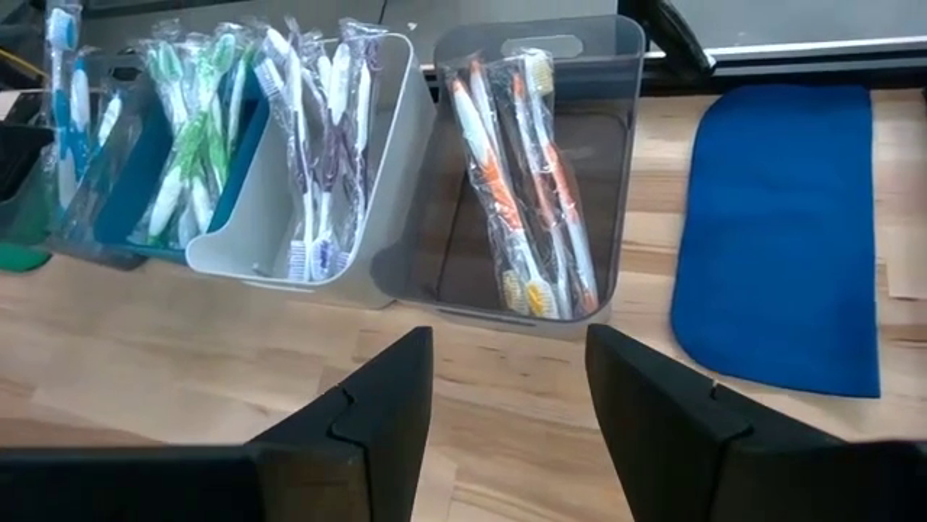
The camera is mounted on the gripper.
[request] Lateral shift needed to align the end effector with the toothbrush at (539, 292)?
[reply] Right 2.9 centimeters.
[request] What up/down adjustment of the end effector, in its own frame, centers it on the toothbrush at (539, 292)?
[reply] Down 6.3 centimeters.
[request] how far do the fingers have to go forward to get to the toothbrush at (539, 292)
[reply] 16.6 centimeters.
